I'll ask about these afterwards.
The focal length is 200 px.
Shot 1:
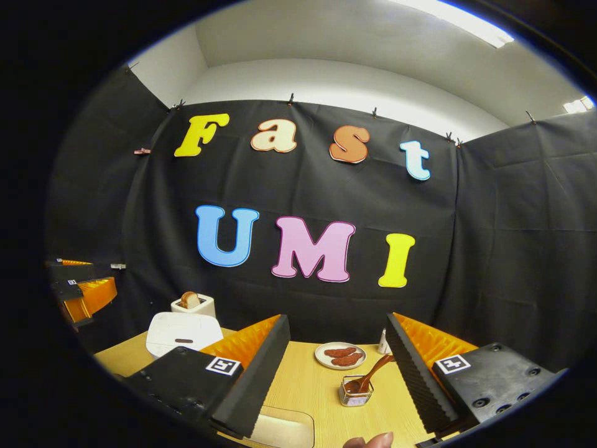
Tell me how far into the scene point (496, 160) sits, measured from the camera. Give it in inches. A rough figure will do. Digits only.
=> 27
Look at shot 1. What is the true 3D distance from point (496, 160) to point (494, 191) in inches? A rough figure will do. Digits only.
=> 10
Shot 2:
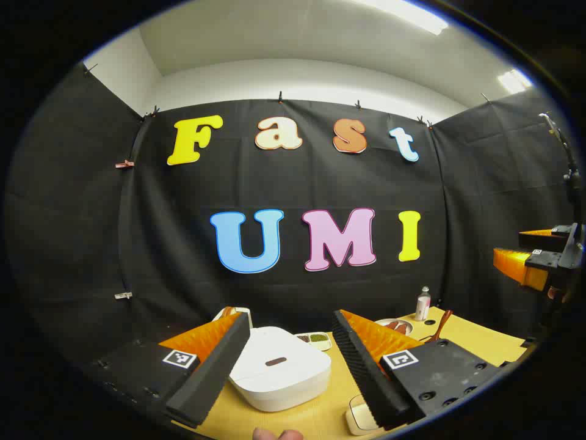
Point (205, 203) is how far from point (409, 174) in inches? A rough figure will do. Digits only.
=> 40
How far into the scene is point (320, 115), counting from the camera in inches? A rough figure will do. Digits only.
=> 34
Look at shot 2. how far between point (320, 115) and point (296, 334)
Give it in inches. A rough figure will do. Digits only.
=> 48
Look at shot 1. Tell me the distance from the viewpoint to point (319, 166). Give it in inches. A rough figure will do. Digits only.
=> 37
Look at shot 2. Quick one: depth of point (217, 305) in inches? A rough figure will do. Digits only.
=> 30
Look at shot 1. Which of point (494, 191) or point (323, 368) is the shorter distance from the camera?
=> point (323, 368)
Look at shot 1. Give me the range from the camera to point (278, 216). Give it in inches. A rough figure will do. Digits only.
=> 36
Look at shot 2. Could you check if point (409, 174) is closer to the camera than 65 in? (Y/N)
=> Y.
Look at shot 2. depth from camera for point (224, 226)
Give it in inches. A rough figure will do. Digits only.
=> 32
